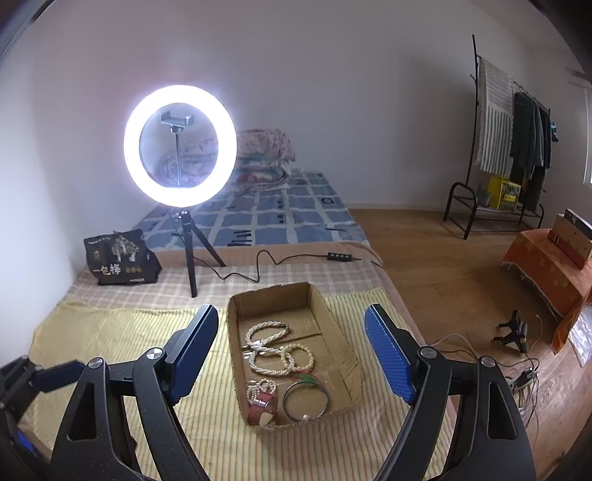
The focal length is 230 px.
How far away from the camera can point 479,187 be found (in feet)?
4.509

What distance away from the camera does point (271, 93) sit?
1295 millimetres

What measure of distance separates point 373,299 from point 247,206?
0.736m

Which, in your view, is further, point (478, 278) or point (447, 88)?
point (447, 88)

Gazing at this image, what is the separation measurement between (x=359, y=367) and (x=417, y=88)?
1.892 meters

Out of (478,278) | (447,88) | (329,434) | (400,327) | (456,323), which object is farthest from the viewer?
(447,88)

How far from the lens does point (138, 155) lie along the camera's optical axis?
1.242ft

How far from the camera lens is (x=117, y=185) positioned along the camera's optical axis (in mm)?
750

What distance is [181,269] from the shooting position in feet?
1.933

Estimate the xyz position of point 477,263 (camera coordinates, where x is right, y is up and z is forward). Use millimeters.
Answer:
(1199, -109, 1111)

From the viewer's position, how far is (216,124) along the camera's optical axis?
354 mm

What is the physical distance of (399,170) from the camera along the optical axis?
1.629 metres

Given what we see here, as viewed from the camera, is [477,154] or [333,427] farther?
[477,154]

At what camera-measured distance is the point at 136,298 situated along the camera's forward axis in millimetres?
479

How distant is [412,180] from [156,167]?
1.861m

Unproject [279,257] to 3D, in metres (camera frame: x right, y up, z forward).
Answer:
(-0.035, -0.031, 0.641)

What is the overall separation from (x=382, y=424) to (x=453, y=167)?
211.6 cm

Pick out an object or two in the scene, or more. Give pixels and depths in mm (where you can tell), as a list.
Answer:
- open cardboard box [333, 333]: 366 mm
- pale bead bracelet [298, 357]
- red watch strap [263, 403]: 240 mm
- metal bangle [306, 401]
- lit ring light [180, 146]
- black bag [120, 259]: 496 mm
